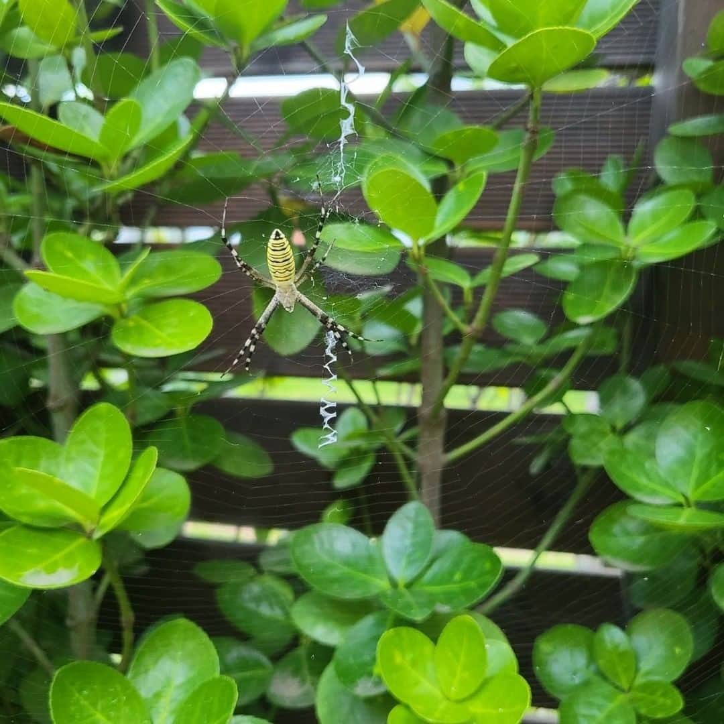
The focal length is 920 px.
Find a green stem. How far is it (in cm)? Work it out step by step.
Location: (500, 251)
Endpoints: (437, 412), (539, 90)
Size in the image = √((539 − 437)² + (412 − 90)²) = 338 px
Physical size ≈ 12.1 cm
Distance = focal length × physical size / size in the image = 920 × 12.1 / 338 = 32.9 cm
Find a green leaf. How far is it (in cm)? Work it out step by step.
Location: (542, 55)
Endpoints: (489, 74), (593, 37)
Size in the image = √((593 − 489)² + (74 − 37)²) = 110 px
Physical size ≈ 3.3 cm
Distance = focal length × physical size / size in the image = 920 × 3.3 / 110 = 27.6 cm
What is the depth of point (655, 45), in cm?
39.8
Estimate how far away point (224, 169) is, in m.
0.34
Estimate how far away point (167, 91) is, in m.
0.31
